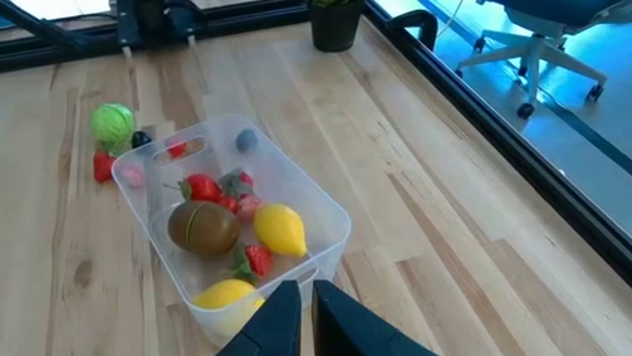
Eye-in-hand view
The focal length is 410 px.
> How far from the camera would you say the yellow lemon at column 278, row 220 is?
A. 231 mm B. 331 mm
B. 331 mm
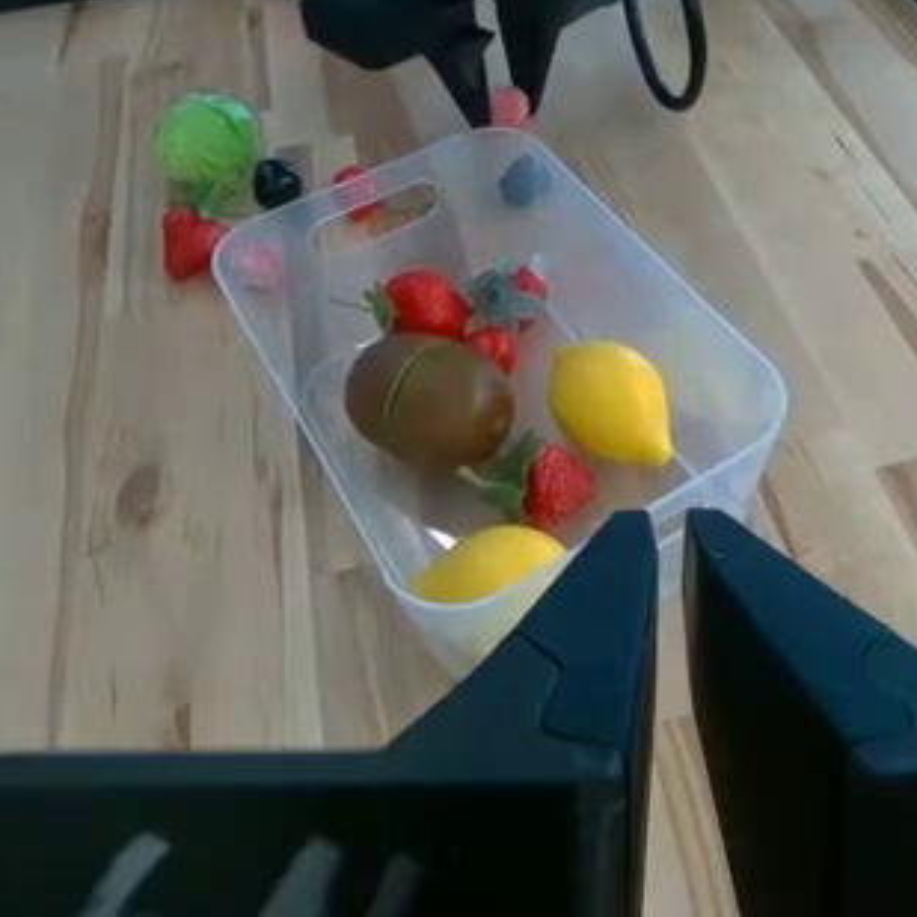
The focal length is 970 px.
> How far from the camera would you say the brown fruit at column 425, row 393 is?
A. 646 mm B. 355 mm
B. 355 mm
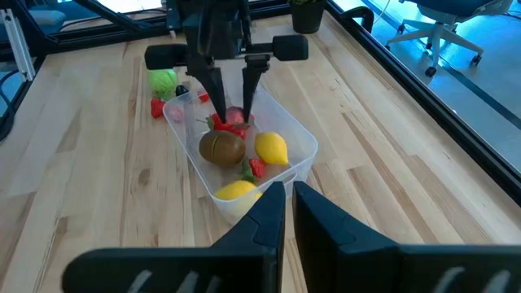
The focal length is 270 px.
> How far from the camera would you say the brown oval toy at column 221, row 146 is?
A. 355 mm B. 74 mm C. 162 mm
A. 355 mm
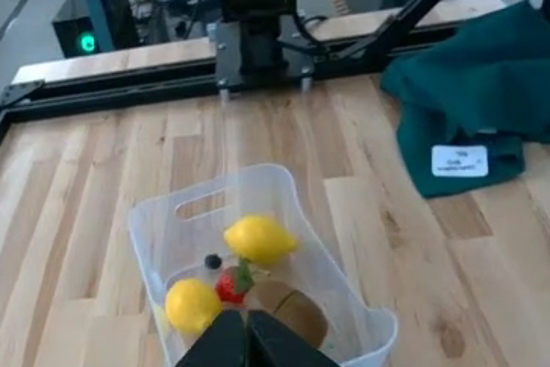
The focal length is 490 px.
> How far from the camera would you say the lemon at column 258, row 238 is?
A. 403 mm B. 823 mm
A. 403 mm
